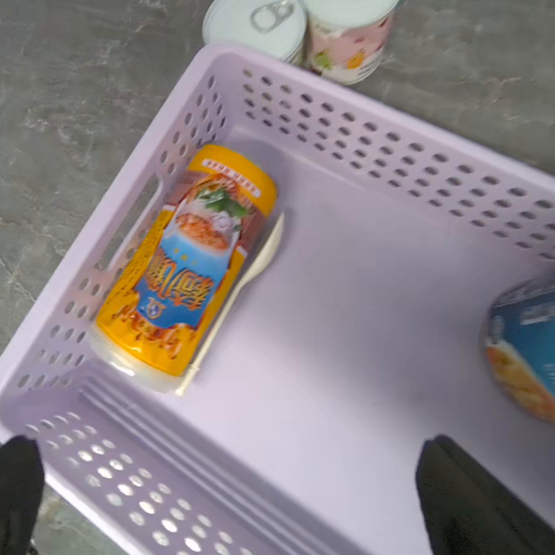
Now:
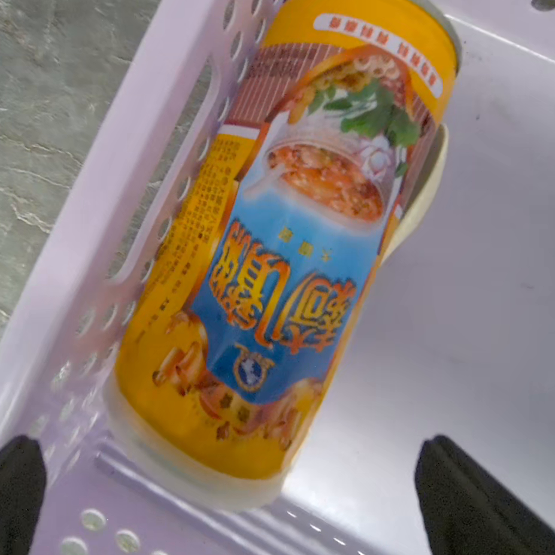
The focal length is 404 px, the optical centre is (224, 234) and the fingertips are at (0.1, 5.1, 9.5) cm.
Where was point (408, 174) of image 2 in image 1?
[244, 231]
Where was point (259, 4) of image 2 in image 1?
[185, 152]
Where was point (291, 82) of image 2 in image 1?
[190, 187]
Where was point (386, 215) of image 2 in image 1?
[230, 249]
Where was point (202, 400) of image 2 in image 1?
[131, 323]
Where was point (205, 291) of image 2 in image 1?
[142, 279]
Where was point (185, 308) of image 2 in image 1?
[133, 288]
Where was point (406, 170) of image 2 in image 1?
[242, 229]
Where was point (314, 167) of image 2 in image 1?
[192, 222]
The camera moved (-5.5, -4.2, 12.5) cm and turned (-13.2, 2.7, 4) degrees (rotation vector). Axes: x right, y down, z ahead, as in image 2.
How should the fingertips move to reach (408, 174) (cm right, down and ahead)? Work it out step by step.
In image 1: (244, 231)
Lens distortion: small
Corrected for the turn = (244, 231) rotated by (13.2, -2.7, -4) degrees = (222, 135)
Shift in x = 222 - 408 = -186 px
Pixels from centre = 222 - 224 = -2 px
Depth = (focal length * move right - pixels from centre * move ahead) / shift = (404 * (-5.5) - (-2) * 12.5) / (-186) = (-2222 - (-25)) / (-186) = -2197 / (-186) = 11.8 cm
Right of the camera: about 5.4 cm
Down from the camera: about -1.6 cm
From the fingertips = (right, down, depth) - fingertips = (5.4, -1.6, 11.8) - (0.1, 5.1, 9.5) = (5.3, -6.7, 2.3) cm
Between the fingers? no
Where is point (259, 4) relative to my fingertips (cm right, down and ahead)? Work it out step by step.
In image 1: (185, 152)
Lens distortion: small
Corrected for the turn = (185, 152) rotated by (13.2, -2.7, -4) degrees = (152, 52)
Shift in x = 152 - 259 = -107 px
Pixels from centre = 152 - 224 = -72 px
Depth = (focal length * move right - pixels from centre * move ahead) / shift = (404 * (-5.5) - (-72) * 12.5) / (-107) = (-2222 - (-900)) / (-107) = -1322 / (-107) = 12.4 cm
Right of the camera: about 1.1 cm
Down from the camera: about -6.6 cm
From the fingertips = (right, down, depth) - fingertips = (1.1, -6.6, 12.4) - (0.1, 5.1, 9.5) = (1.0, -11.7, 2.9) cm
Between the fingers? no
